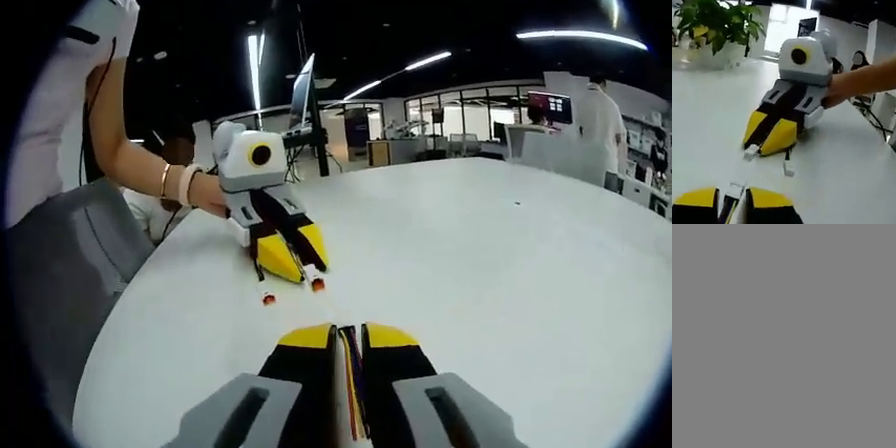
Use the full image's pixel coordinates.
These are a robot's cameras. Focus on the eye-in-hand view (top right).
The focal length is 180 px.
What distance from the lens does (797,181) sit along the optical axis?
0.159m

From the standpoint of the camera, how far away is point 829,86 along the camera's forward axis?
0.277 meters

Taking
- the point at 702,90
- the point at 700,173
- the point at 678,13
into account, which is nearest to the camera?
the point at 700,173

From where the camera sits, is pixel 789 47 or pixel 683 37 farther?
pixel 683 37

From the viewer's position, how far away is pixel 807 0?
14.266 ft

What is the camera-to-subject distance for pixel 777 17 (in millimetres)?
5143

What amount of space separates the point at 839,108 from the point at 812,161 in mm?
317

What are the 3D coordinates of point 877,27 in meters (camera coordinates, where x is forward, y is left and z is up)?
(4.467, -3.065, 2.455)

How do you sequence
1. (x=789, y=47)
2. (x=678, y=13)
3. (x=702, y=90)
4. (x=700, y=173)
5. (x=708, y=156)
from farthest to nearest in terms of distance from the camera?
(x=678, y=13), (x=702, y=90), (x=789, y=47), (x=708, y=156), (x=700, y=173)

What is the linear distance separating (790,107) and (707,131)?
11.4cm

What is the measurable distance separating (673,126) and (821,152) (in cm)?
19.1

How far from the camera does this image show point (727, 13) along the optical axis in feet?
1.816

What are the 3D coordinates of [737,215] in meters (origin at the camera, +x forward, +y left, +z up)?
(0.106, 0.028, -0.072)

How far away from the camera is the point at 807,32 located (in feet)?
9.336

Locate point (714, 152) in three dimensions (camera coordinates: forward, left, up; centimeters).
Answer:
(16.5, 6.9, -4.2)

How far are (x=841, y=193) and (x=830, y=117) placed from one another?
24.5cm

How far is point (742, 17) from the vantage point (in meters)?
0.584

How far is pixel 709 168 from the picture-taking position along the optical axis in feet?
0.460

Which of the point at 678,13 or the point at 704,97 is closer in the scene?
the point at 704,97

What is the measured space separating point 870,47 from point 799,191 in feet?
19.517

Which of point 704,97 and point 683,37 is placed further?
point 683,37

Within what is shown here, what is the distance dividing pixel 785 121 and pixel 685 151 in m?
0.112

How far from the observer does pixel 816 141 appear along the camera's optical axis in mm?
253
